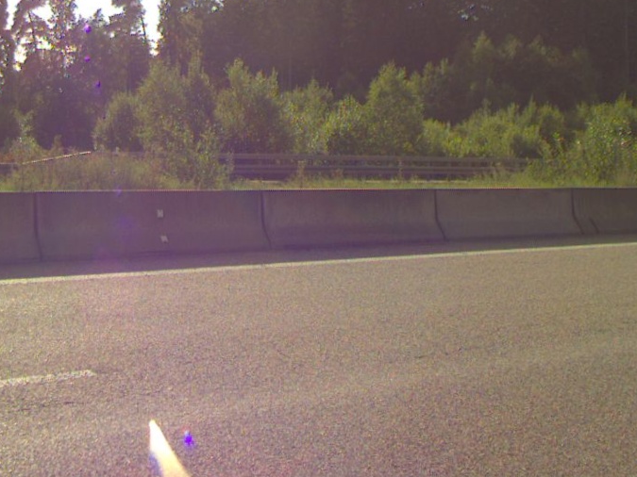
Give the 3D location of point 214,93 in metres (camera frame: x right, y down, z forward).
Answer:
(-5.05, -6.74, 45.13)

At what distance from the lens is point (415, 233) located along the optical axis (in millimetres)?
15126

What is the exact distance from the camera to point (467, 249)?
13.7 metres

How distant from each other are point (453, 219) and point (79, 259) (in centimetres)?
719

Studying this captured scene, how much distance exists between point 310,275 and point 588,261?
424 cm

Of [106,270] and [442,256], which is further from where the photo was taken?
[442,256]

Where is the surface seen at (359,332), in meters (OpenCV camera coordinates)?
(0.27, 0.68, 7.50)

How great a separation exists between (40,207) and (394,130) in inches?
1842

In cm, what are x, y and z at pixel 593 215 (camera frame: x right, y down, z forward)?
(479, -46, 1838)

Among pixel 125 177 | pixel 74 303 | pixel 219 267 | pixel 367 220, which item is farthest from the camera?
pixel 367 220

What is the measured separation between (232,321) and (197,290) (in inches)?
61.7

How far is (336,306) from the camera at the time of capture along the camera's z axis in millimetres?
8578

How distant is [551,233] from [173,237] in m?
7.35

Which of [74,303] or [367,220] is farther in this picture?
[367,220]

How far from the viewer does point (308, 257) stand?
12031 mm

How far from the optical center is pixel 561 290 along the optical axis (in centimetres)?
1038

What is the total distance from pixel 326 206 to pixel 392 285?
4.06 metres

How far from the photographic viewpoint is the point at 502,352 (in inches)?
287

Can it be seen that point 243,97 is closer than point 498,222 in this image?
No

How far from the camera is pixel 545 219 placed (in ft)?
57.1

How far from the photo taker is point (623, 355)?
7.36 m

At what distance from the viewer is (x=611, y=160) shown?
19.6 metres

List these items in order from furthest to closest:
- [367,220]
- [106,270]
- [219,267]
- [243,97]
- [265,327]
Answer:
[243,97] → [367,220] → [219,267] → [106,270] → [265,327]
